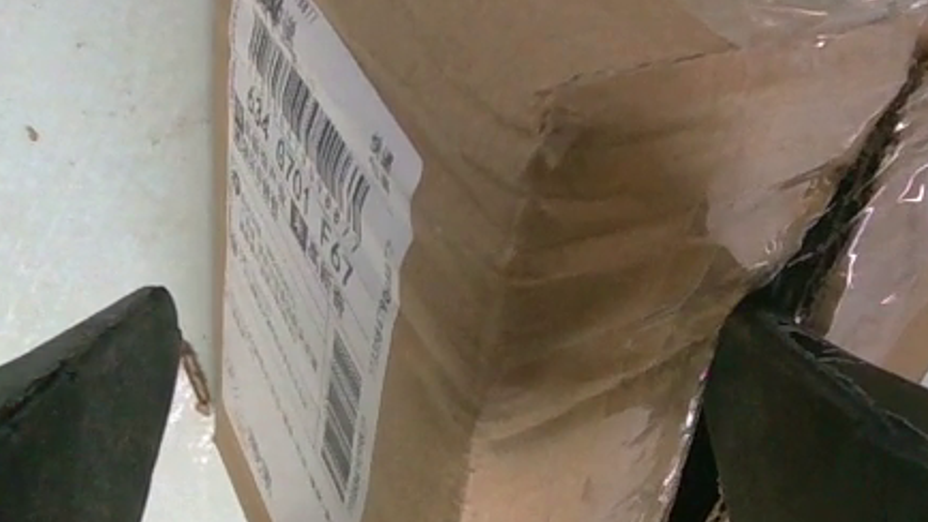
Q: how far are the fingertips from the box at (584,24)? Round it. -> approximately 7 cm
